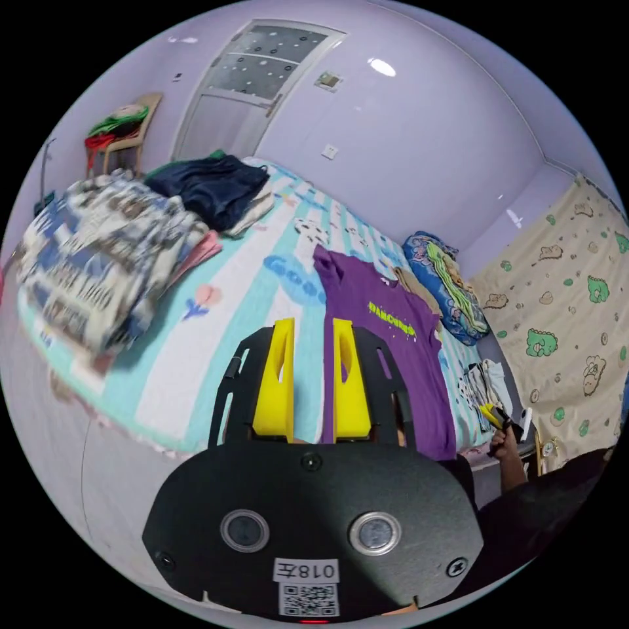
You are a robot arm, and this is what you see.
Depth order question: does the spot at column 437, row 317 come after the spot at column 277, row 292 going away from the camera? yes
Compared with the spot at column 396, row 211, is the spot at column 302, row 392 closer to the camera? yes
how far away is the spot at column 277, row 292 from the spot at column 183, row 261 21.7 cm
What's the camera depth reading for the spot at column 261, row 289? 39.7 cm
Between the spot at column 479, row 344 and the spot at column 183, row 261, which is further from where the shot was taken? the spot at column 479, row 344
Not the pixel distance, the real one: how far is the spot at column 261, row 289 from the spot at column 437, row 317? 86.4 cm
